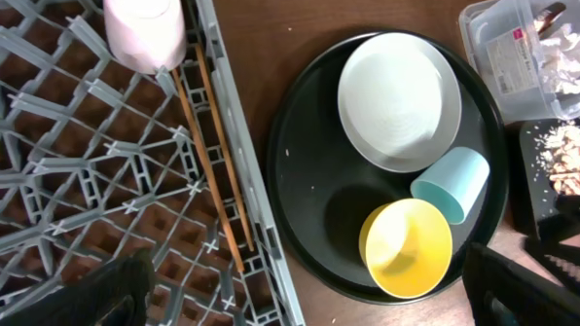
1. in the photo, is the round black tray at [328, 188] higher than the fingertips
Yep.
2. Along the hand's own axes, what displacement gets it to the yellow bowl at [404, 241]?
Right by 127 millimetres, then down by 226 millimetres, then forward by 260 millimetres.
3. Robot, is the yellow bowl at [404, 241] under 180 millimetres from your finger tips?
Nope.
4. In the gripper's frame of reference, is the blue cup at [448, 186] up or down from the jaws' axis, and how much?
Down by 132 millimetres.
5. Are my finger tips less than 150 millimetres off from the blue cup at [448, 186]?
Nope.
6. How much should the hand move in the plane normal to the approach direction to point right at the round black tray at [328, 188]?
Right by 22 millimetres, then down by 150 millimetres.
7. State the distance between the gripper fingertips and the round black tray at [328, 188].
313 millimetres.
